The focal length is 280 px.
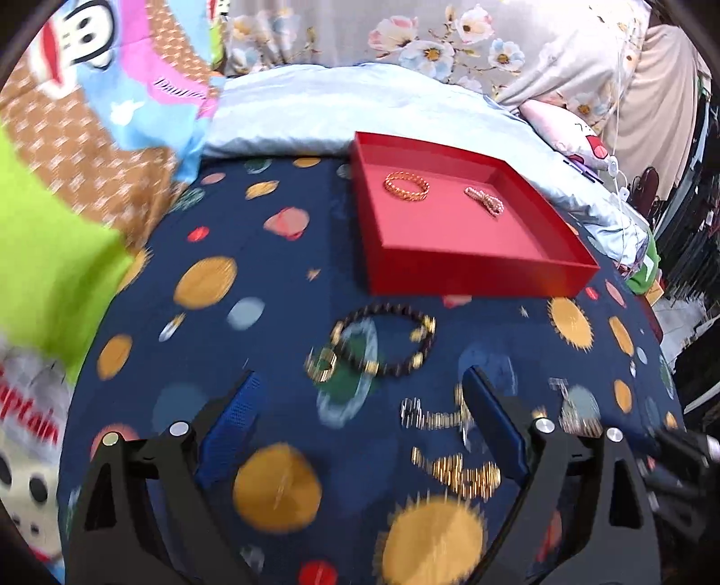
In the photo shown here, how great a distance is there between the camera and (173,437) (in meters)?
0.06

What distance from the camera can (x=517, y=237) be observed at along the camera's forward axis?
0.30m

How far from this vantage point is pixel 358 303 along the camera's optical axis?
0.20 metres

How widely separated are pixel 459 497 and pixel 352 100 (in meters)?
0.65

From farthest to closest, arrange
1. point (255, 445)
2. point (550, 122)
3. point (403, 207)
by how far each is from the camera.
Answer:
point (550, 122) > point (403, 207) > point (255, 445)

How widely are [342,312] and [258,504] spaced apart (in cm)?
13.5

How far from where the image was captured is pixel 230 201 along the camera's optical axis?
10.53 inches

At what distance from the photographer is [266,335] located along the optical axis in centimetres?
17.1

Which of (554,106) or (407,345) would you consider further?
(554,106)

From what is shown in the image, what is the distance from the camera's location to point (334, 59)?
78.5 cm

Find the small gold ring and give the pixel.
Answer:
[322,362]

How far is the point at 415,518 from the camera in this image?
110 millimetres

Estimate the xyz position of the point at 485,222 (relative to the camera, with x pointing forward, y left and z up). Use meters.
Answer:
(0.305, -0.152, 0.085)

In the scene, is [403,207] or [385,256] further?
[403,207]

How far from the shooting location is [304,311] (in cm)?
18.8

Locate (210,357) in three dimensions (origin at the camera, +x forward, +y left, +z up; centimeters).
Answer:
(15.4, 9.5, -4.1)

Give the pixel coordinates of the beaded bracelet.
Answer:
(386,340)

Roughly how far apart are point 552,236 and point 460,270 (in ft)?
0.62

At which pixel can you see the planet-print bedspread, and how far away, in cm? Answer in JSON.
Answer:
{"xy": [279, 252], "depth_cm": 22.2}

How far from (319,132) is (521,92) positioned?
3.606ft
